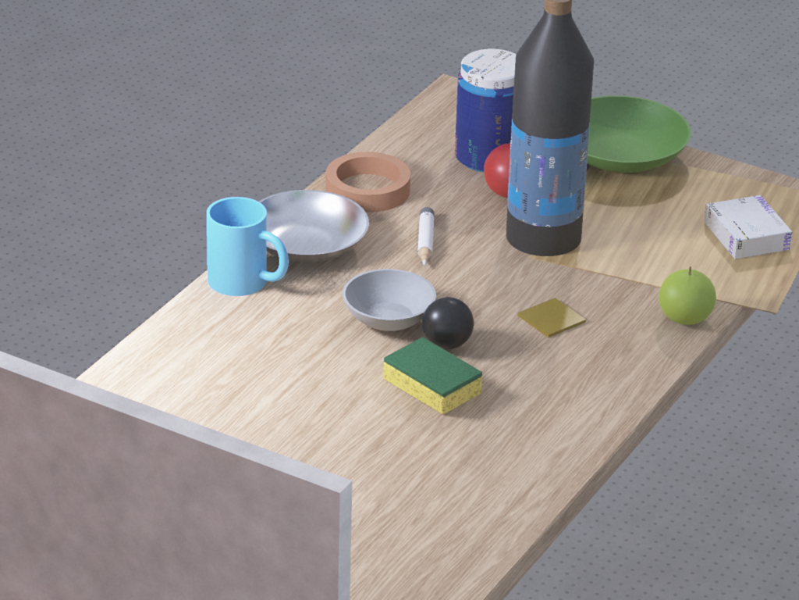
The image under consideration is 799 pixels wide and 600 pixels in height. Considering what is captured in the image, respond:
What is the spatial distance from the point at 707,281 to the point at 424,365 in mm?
343

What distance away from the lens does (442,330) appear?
10.046ft

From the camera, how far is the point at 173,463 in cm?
242.1

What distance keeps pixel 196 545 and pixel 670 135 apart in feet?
3.952

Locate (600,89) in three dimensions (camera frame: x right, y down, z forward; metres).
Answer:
(0.362, -0.379, 5.109)

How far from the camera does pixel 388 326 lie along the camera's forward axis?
3093 mm

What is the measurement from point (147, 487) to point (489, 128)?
1.046 meters

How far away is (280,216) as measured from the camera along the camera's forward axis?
3297mm

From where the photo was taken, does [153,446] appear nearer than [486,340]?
Yes

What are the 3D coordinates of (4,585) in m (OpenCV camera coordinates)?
(-0.364, 0.263, 2.615)

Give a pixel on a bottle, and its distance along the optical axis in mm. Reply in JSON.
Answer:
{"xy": [549, 136], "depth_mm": 3173}

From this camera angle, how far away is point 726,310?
125.04 inches

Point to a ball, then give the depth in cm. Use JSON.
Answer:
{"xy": [448, 323], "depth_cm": 306.0}

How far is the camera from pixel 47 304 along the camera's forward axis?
4473mm

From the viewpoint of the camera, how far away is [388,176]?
3399 millimetres

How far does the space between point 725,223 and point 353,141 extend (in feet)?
5.636

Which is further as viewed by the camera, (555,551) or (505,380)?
(555,551)

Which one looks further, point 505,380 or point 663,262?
point 663,262

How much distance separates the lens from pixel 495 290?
3.199m
